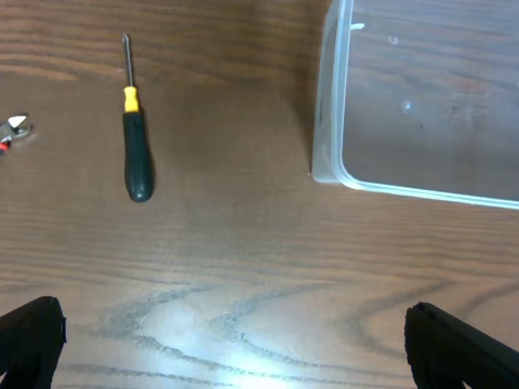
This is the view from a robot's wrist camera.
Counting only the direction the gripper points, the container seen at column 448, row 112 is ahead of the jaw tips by 0.261m.
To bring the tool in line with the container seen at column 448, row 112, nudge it right.
